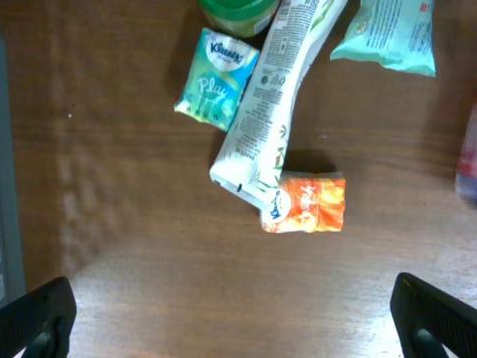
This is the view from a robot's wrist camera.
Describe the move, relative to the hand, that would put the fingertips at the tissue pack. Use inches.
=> Left: 0.7 inches, up: 1.1 inches, forward: 8.1 inches
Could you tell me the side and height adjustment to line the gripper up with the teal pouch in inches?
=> Right: 4.5 inches, up: 2.5 inches
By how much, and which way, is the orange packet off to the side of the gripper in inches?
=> Right: 2.6 inches
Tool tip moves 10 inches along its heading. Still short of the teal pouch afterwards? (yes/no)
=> No
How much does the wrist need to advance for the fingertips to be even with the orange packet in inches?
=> 7.1 inches
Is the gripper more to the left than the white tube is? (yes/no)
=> Yes
